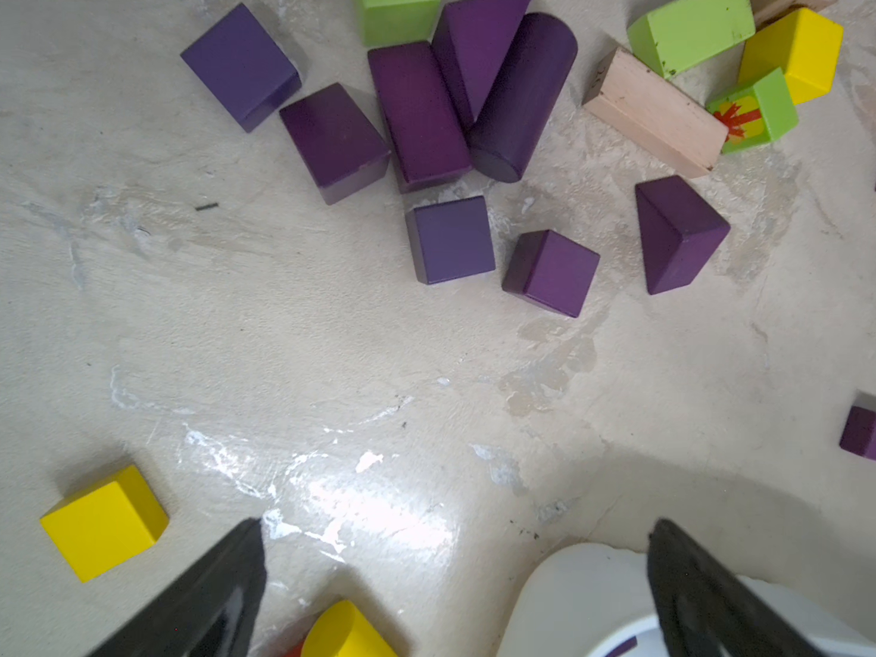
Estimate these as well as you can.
> To place the yellow cube at (x=106, y=523) at the small purple cube at (x=551, y=272), which direction across the image would it travel, left or right?
Right
> Relative to the photo, should the small purple cube at (x=551, y=272) be pushed down or up so it arrives at the yellow cube at (x=106, y=523)?
Down
